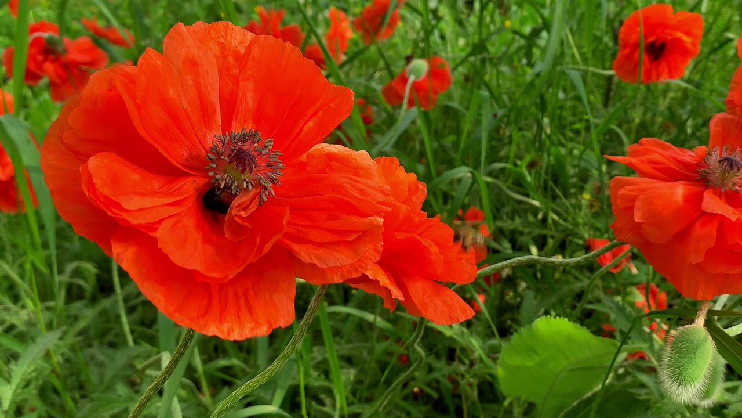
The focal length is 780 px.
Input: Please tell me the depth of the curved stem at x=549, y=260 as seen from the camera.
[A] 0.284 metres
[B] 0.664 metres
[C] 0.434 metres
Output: [A] 0.284 metres
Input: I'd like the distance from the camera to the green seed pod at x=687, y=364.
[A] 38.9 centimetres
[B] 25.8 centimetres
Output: [B] 25.8 centimetres
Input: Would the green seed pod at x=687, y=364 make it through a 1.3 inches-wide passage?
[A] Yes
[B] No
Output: [A] Yes
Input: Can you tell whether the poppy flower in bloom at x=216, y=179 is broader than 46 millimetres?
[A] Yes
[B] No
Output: [A] Yes
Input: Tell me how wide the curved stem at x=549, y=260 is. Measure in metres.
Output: 0.003 metres.
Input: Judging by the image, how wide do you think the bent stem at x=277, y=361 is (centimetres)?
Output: 0.3 centimetres.
